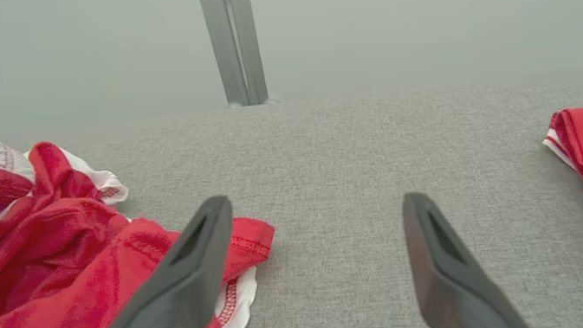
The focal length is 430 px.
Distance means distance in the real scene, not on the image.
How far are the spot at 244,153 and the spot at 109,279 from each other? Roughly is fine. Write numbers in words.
Seventeen centimetres.
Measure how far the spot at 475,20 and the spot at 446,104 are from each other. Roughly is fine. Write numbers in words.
Thirty-six centimetres.
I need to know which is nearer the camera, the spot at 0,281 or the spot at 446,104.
The spot at 0,281.
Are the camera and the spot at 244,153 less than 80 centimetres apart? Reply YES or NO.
YES.
